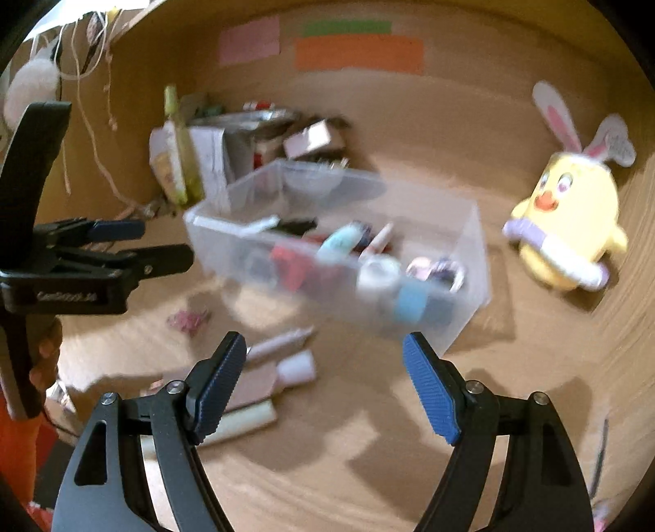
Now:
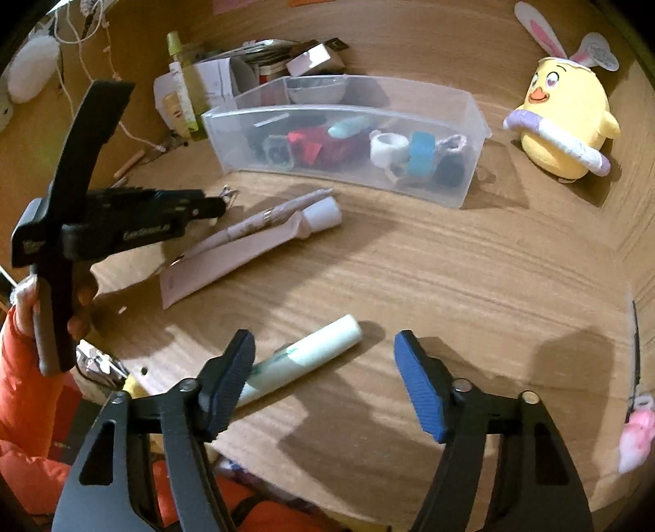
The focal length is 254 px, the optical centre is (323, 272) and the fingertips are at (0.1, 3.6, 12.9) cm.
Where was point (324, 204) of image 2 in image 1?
[301, 359]
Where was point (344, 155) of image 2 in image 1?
[330, 281]
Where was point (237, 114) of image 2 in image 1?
[219, 224]
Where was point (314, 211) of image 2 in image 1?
[291, 367]
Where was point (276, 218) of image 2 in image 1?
[251, 361]
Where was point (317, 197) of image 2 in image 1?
[295, 342]
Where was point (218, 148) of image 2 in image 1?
[199, 248]
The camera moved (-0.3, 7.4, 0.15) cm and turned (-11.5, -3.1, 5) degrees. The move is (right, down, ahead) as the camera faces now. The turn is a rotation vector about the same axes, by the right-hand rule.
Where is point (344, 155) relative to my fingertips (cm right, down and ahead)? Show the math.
Match in image 1: (330, 281)
Lens distortion: too large to triangulate
Estimated depth ≈ 19.4 cm
Right of the camera ≈ 1.7 cm
Down from the camera ≈ -9.7 cm
Offset = (right, down, depth) - fingertips = (1.7, -9.7, 19.4) - (0.1, 3.6, 12.9) = (1.6, -13.3, 6.5) cm
Would the fingertips close on that exact spot? no
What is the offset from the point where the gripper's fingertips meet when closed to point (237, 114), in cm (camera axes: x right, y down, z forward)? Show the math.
Match in image 1: (219, 224)
Lens distortion: too large to triangulate
Estimated depth ≈ 18.8 cm
Right of the camera ≈ -7.8 cm
Down from the camera ≈ -14.3 cm
Offset = (right, down, depth) - fingertips = (-7.8, -14.3, 18.8) - (0.1, 3.6, 12.9) = (-7.9, -17.9, 5.9) cm
Would the fingertips close on that exact spot? no
